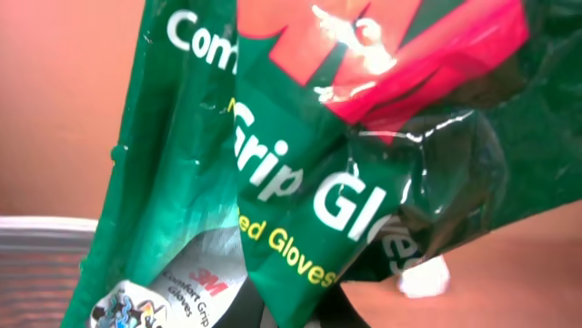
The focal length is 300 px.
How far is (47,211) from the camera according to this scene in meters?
0.647

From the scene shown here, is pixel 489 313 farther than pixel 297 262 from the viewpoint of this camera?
Yes

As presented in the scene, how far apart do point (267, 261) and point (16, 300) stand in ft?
1.577

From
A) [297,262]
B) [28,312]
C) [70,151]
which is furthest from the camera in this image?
[70,151]

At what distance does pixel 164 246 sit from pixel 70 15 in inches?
19.10

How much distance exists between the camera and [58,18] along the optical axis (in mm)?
423

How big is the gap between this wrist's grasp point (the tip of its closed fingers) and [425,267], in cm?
58.2

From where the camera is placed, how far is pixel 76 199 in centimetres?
62.9

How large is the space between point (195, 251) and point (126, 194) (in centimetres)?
3.2

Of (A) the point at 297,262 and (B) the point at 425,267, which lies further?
(B) the point at 425,267

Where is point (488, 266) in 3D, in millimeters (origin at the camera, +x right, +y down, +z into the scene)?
(454, 234, 673)

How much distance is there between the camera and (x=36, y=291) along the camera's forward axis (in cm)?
37.3

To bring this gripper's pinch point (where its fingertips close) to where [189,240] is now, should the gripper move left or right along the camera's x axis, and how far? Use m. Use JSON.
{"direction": "left", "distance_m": 0.034}

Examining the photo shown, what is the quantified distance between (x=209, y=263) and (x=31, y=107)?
59.6cm

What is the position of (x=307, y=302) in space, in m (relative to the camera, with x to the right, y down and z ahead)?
(0.003, 0.029, 0.062)

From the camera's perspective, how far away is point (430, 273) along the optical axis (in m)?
0.583

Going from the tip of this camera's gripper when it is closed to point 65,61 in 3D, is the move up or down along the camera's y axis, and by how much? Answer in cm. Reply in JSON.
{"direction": "up", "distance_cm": 19.6}

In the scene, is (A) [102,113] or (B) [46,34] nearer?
(B) [46,34]

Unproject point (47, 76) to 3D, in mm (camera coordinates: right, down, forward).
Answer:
(-394, -141, 471)

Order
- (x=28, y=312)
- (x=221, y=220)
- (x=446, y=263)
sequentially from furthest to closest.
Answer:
(x=446, y=263) → (x=28, y=312) → (x=221, y=220)

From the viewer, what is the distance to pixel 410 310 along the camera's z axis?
1.889ft

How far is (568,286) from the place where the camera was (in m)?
0.648

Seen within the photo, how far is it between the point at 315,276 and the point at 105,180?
668 millimetres

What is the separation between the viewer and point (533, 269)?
0.677 meters

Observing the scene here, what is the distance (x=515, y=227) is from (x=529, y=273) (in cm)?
11.8

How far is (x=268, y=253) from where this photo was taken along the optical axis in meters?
0.062

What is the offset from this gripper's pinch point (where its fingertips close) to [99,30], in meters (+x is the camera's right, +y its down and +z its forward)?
(-0.285, -0.233, 0.338)
